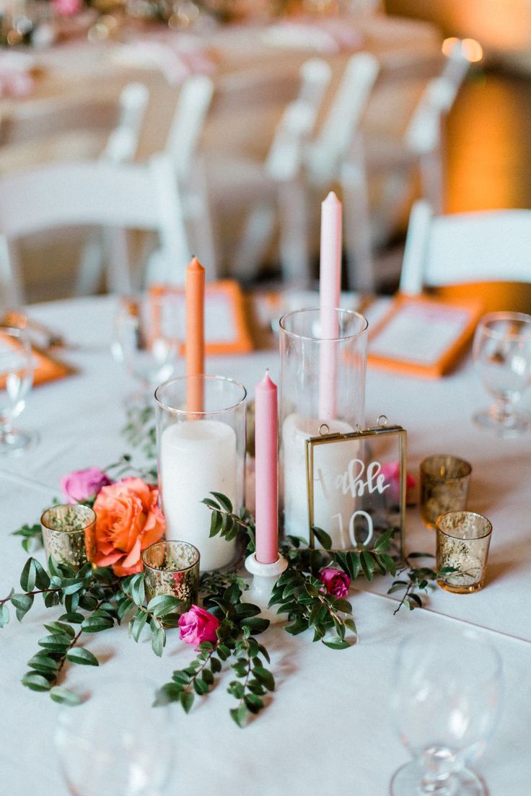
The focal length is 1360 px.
Do you know how wide the tall glass vase at pixel (317, 414) is?
Answer:
About 0.09 m.
For my lab report, what is the width of the pink taper candle at pixel (329, 301)?
Answer:
About 0.02 m.
How much distance separates the camera from the tall glass vase at pixel (317, 414)?
Answer:
About 1.43 m.
Tell me the distance between the camera and the pink taper candle at pixel (329, 301).
Answer:
About 1.43 m.
What's the span of the pink taper candle at pixel (329, 301) along its longest direction?
Answer:
About 0.24 m.
Would you mind estimating how wide the stemmed glass goblet at pixel (148, 340) is?
Answer:
About 0.08 m.
